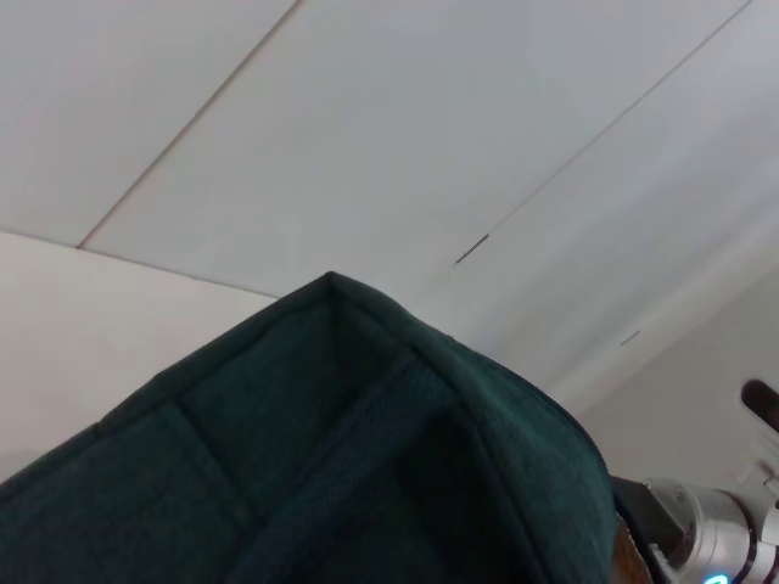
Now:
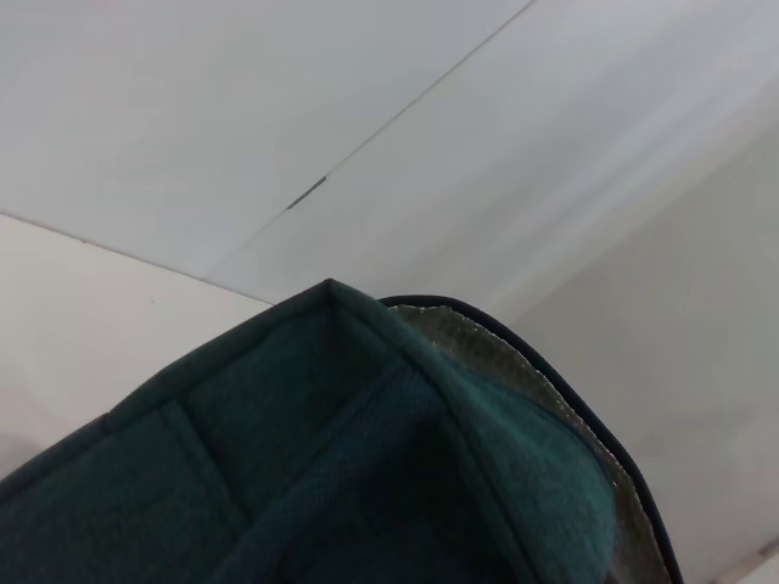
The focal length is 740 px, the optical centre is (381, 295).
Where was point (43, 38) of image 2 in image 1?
[283, 171]
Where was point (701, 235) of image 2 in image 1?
out of view
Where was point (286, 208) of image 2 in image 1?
[455, 263]
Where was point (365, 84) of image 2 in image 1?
[521, 160]
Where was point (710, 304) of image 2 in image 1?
out of view
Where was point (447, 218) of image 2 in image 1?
[601, 254]
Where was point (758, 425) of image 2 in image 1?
out of view
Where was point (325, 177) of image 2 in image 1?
[488, 234]
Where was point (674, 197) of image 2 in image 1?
out of view
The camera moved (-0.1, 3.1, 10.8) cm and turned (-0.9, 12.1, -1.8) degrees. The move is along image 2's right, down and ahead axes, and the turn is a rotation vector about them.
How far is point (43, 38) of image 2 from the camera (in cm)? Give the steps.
Match in image 1: (283, 171)
Lens distortion: small
Corrected for the turn = (283, 171) rotated by (0.9, -12.1, 1.8) degrees = (121, 146)
Shift in y = 146 − 38 = 108 px
Pixels from centre = 146 − 295 = -149 px
Depth = (focal length × move down − pixels from centre × move ahead) ÷ shift = (740 × 3.1 − (-149) × 10.8) ÷ 108 = (2294 − (-1609.2)) ÷ 108 = 3903.2 ÷ 108 = 36.1 cm
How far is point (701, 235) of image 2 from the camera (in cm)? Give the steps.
Match in image 1: out of view, so can't triangulate
Estimated depth ≈ 168.7 cm
